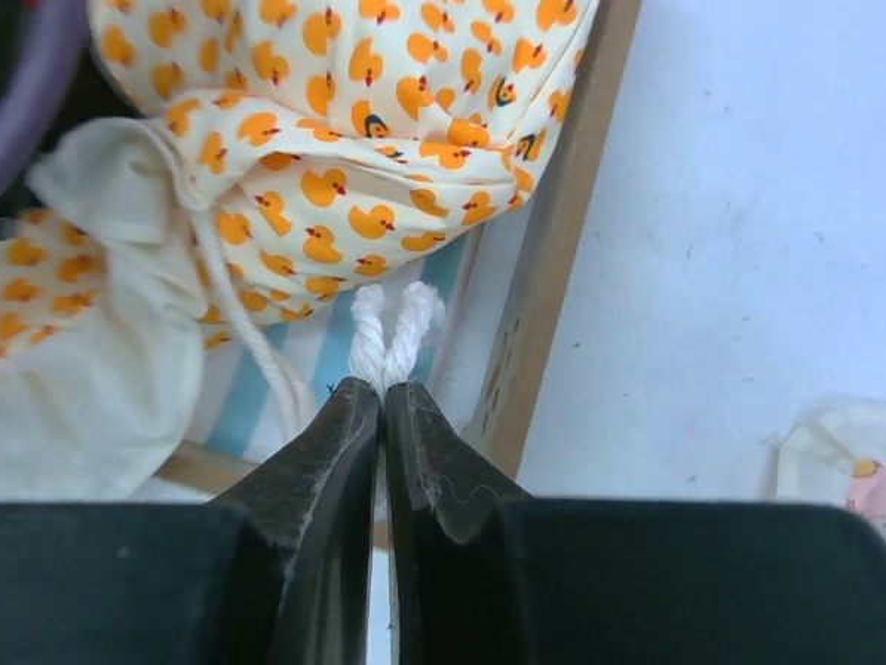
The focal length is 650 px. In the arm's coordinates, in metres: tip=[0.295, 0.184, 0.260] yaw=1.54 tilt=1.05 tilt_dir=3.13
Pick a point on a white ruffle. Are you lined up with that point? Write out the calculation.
White ruffle: at (63, 426)
Spot straight below the gripper: (379, 386)
Error right in the image ≈ -0.135 m
Error up in the image ≈ -0.010 m
Image right, in the arm's axes = (cos(yaw), sin(yaw)) = (cos(1.54), sin(1.54)) = (0.031, 1.000)
Image up, in the arm's axes = (-sin(yaw), cos(yaw)) = (-1.000, 0.031)
Move = error right * image right + error up * image up = -0.135 * (0.031, 1.000) + (-0.010) * (-1.000, 0.031) = (0.006, -0.135) m
Goal = tip + move = (0.295, 0.184) + (0.006, -0.135) = (0.301, 0.049) m
Distance to move = sqrt(0.006^2 + (-0.135)^2) = 0.135 m
Lined up (within 0.02 m)? 0.135 >= 0.02, so no
